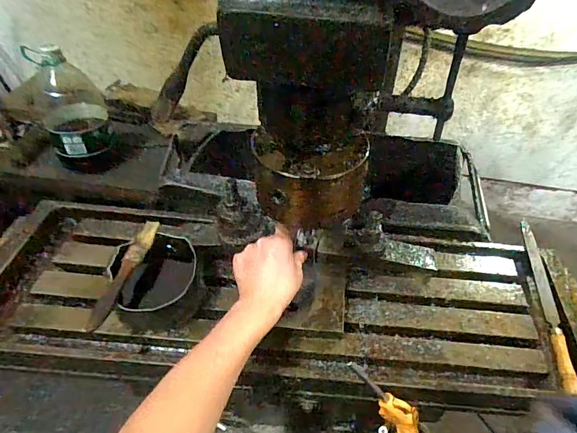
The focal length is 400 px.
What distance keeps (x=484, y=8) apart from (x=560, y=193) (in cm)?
191.3

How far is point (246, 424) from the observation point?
0.586 meters

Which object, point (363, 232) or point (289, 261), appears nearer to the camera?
point (289, 261)

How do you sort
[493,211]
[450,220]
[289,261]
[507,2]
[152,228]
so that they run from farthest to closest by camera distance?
[493,211], [450,220], [152,228], [289,261], [507,2]

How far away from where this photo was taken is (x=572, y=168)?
1.656 meters

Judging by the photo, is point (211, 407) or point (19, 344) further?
point (19, 344)

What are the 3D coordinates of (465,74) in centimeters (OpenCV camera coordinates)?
(67.9, -54.0, 146.6)

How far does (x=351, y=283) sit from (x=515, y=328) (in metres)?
0.226

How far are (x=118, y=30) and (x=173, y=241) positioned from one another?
5.384 feet

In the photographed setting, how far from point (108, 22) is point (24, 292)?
1.626m

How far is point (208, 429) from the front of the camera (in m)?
0.340

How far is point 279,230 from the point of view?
48.7 cm

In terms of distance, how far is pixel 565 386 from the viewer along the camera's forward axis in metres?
0.427

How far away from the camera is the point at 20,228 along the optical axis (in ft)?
2.116

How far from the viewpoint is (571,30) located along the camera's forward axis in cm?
131.9

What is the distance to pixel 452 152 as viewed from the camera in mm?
715

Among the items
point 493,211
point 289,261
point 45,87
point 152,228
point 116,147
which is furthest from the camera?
point 493,211

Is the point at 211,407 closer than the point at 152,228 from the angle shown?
Yes

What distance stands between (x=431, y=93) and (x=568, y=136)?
61.9 centimetres

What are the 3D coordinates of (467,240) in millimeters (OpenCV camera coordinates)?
(282, 38, 599)

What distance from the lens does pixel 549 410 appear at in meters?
0.303

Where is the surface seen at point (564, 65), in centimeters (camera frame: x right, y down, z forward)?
(102.3, -55.6, 137.2)

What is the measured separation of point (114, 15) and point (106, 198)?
0.842m
